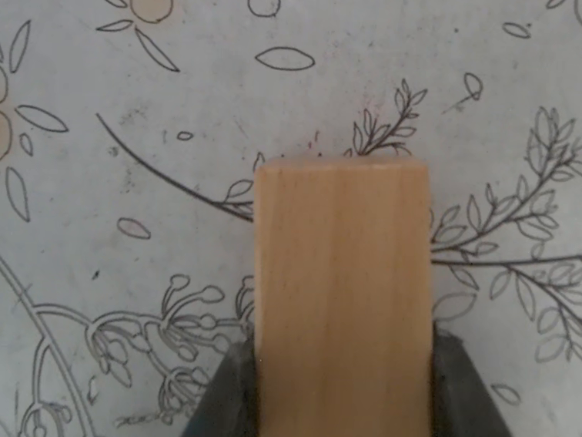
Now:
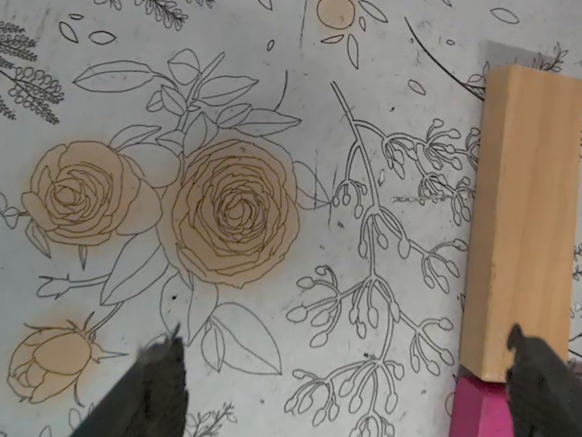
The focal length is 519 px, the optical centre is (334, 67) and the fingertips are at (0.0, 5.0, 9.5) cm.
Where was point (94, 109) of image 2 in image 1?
out of view
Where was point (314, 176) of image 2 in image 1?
out of view
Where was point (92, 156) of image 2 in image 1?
out of view
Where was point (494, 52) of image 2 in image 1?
[272, 132]
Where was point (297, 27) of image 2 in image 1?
out of view
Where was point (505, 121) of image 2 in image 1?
[256, 272]
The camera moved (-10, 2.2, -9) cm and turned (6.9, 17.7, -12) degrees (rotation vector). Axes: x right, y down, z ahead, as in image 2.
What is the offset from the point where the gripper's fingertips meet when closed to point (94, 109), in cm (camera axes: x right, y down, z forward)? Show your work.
Same point in image 1: out of view, so can't triangulate
Estimated depth ≈ 14.2 cm
Right of the camera = (x − centre x) × depth ÷ focal length = (94 − 334) × 14.2 ÷ 519 = -6.6 cm
Down from the camera = (y − centre y) × depth ÷ focal length = (109 − 67) × 14.2 ÷ 519 = 1.1 cm
Offset = (right, down, depth) − fingertips = (-6.6, 1.1, 14.2) − (0.0, 5.0, 9.5) = (-6.6, -3.9, 4.7) cm
Between the fingers? no
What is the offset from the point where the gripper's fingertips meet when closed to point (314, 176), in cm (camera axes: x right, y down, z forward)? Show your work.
Same point in image 1: out of view, so can't triangulate
Estimated depth ≈ 15.7 cm
Right of the camera ≈ -0.6 cm
Down from the camera ≈ 3.1 cm
Offset = (right, down, depth) − fingertips = (-0.6, 3.1, 15.7) − (0.0, 5.0, 9.5) = (-0.6, -1.9, 6.2) cm
Between the fingers? no
